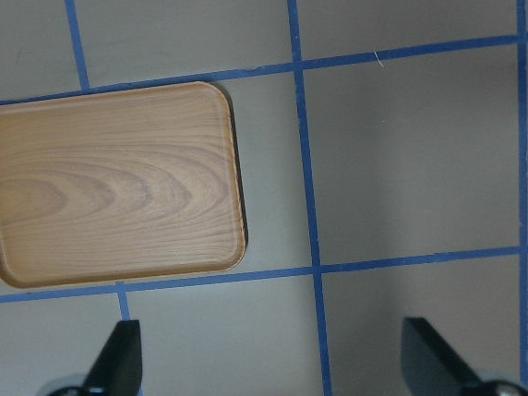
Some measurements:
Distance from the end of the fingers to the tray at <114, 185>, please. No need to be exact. about 38 centimeters
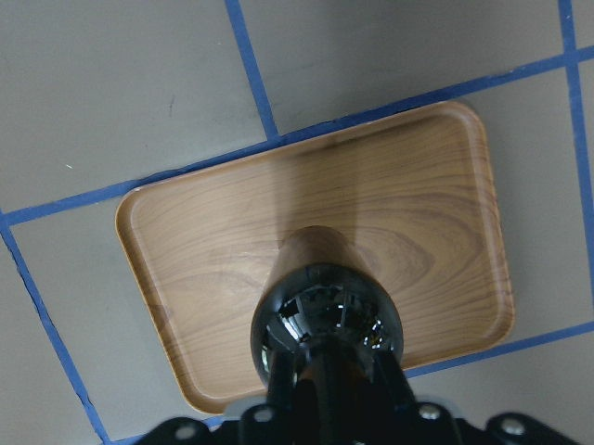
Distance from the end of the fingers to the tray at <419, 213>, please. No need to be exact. about 23 centimeters
